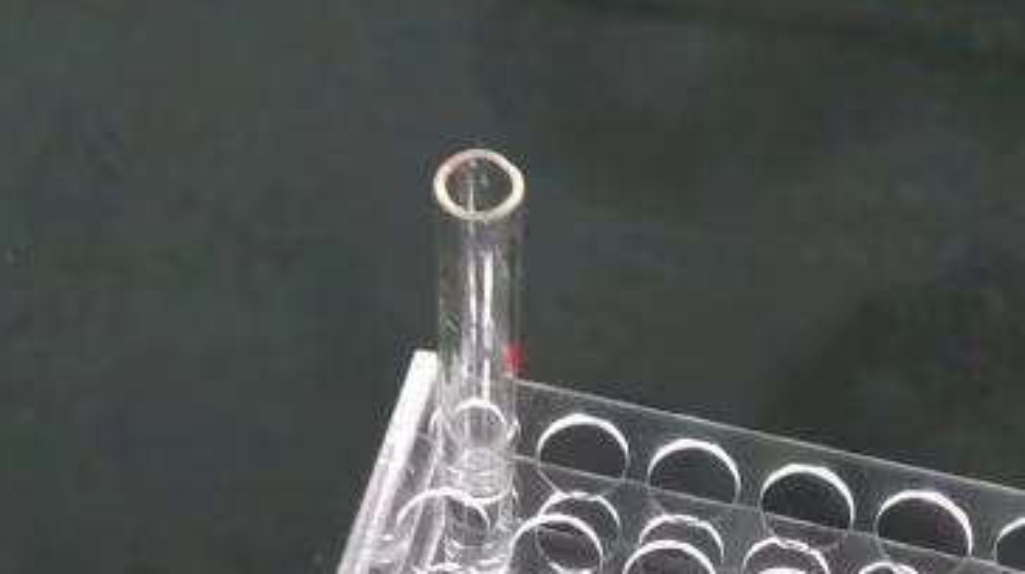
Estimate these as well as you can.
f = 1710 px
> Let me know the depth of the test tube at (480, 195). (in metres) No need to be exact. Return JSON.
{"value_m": 0.31}
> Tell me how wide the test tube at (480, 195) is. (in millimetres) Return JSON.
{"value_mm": 15}
